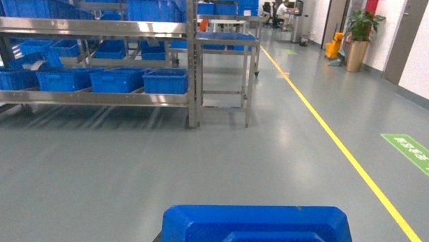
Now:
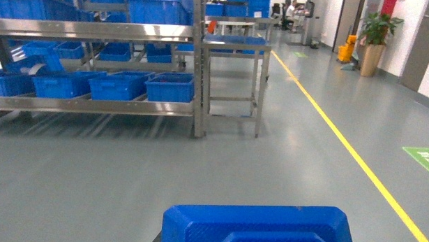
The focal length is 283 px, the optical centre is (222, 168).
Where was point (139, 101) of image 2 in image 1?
[137, 94]
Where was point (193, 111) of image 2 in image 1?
[187, 102]
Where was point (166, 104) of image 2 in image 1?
[162, 96]
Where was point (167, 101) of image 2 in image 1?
[162, 93]
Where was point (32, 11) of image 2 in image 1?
[37, 10]
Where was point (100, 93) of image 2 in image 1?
[101, 86]
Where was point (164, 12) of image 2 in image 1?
[160, 10]
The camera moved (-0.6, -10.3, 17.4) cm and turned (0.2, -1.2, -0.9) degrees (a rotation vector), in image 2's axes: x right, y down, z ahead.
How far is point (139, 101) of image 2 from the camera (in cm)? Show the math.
In image 1: (137, 94)
Lens distortion: small
Without the rotation = (137, 94) rotated by (-0.2, 1.2, 0.9) degrees = (145, 94)
Disparity in y = 94 − 101 = -7 px, too small to triangulate
Estimated depth ≈ 211.9 cm
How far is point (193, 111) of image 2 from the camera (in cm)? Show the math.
In image 1: (187, 102)
Lens distortion: small
Without the rotation = (187, 102) rotated by (-0.2, 1.2, 0.9) degrees = (194, 103)
Disparity in y = 103 − 111 = -8 px, too small to triangulate
Estimated depth ≈ 220.6 cm
